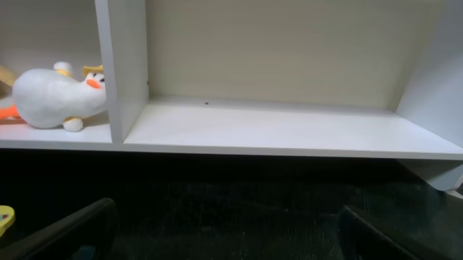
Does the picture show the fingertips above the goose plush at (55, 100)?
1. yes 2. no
2
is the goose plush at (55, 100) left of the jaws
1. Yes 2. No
1
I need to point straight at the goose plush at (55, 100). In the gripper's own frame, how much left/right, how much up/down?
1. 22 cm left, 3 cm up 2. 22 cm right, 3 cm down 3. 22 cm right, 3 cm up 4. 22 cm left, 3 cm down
4
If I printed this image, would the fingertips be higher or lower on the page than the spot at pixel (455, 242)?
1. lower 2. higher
2
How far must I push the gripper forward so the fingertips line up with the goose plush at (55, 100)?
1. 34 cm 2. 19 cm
2
